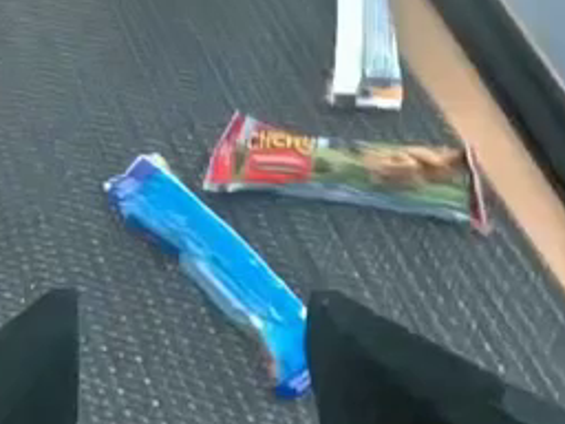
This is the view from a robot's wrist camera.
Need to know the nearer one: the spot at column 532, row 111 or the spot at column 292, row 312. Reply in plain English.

Of the spot at column 532, row 111 and the spot at column 292, row 312, the one in front from the camera's view is the spot at column 292, row 312.

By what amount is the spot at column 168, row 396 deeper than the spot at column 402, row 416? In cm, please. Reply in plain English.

Taking the spot at column 402, row 416 as the reference, the spot at column 168, row 396 is farther away by 23.3 centimeters.

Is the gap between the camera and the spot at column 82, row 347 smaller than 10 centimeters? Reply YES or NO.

NO

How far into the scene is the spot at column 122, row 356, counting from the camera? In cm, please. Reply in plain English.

The spot at column 122, row 356 is at a depth of 32.0 centimeters.

